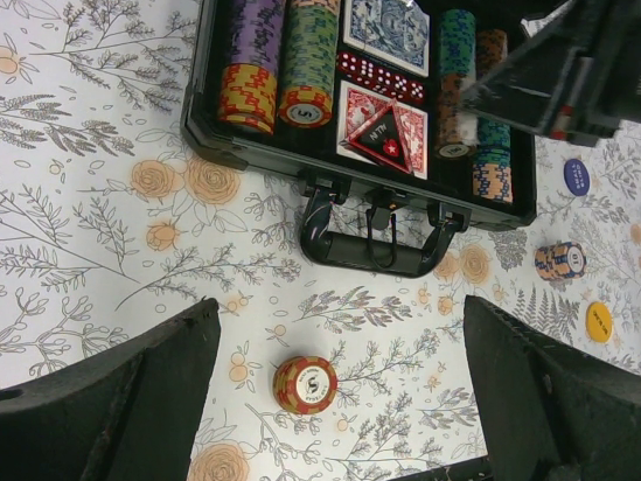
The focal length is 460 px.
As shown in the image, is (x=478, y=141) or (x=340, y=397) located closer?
(x=340, y=397)

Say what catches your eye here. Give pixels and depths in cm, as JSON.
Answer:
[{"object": "blue round button", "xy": [576, 176], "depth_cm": 54.6}]

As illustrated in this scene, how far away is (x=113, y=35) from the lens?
31.9cm

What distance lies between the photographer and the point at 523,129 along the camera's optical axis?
30.0 cm

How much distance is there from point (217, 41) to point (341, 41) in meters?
0.110

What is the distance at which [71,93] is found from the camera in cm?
30.0

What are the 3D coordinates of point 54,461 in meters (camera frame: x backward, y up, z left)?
(-0.066, -0.032, 0.038)

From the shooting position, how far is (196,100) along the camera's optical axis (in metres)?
0.286

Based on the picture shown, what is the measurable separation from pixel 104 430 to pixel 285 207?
28.4cm

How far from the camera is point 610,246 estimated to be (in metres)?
0.561

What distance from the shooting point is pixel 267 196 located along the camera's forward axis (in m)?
0.352

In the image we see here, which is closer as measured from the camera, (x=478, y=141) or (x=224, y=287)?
(x=224, y=287)

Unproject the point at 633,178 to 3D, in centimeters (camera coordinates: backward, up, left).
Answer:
(-61.5, 8.8, -43.9)

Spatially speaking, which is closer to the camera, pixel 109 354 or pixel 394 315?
pixel 109 354

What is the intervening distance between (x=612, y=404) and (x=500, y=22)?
18.54 inches

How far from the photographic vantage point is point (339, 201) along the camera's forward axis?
1.095 ft

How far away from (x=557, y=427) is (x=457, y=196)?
31.6cm

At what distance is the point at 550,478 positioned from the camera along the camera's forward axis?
84 millimetres
